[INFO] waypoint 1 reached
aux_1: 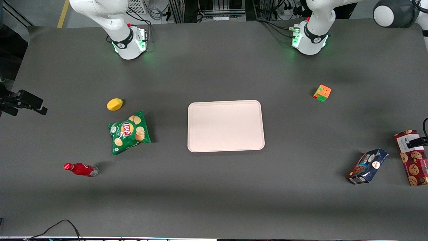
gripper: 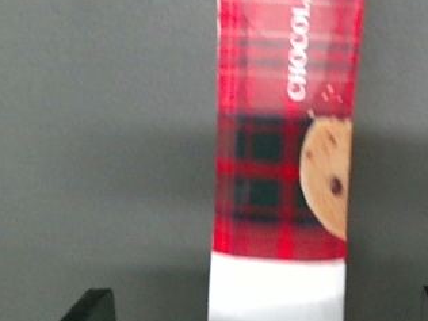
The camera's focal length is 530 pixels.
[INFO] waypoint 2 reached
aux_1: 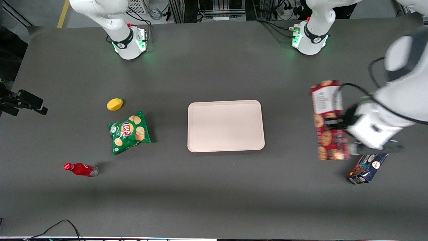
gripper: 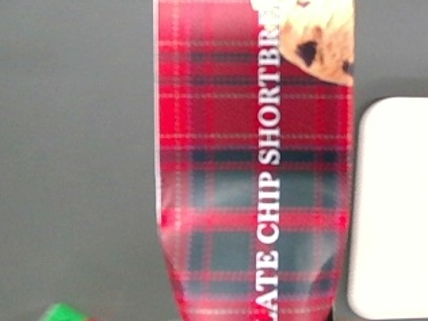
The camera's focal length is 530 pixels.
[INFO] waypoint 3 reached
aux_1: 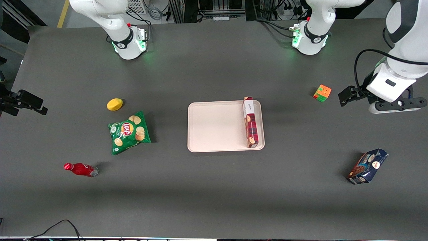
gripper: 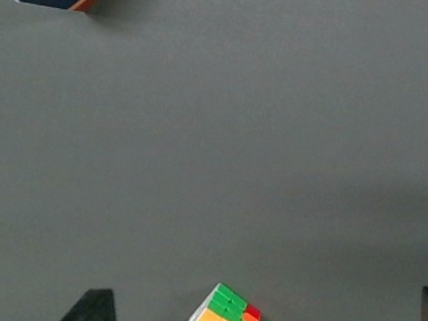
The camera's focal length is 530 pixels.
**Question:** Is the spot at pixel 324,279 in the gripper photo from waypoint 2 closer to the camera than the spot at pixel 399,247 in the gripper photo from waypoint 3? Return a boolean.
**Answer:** True

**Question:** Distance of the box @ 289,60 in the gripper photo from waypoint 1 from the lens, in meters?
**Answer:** Approximately 0.135 m.

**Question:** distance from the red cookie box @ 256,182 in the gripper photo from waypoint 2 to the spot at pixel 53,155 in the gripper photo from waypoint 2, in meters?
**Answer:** Approximately 0.501 m.

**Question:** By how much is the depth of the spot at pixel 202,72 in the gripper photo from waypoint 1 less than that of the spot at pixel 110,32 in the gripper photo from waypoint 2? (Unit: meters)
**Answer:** 0.294 m.

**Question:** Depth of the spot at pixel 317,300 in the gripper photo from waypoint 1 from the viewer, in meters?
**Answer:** Approximately 0.149 m.

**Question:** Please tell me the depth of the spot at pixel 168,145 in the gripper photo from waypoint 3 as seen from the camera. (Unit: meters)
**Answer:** Approximately 0.547 m.

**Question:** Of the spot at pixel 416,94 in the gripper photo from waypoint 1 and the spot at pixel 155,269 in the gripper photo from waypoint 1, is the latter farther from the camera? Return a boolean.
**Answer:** True

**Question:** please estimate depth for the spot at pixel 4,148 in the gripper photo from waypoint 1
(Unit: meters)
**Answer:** Approximately 0.254 m.

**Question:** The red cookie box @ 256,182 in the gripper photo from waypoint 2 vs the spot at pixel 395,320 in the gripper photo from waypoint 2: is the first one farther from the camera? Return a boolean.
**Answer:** False

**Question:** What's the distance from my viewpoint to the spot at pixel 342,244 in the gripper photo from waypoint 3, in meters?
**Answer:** Approximately 0.535 m.

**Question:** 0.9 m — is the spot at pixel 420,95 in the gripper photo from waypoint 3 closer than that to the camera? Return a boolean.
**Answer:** True

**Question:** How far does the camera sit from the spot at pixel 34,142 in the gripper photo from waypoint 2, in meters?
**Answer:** Approximately 0.567 m.

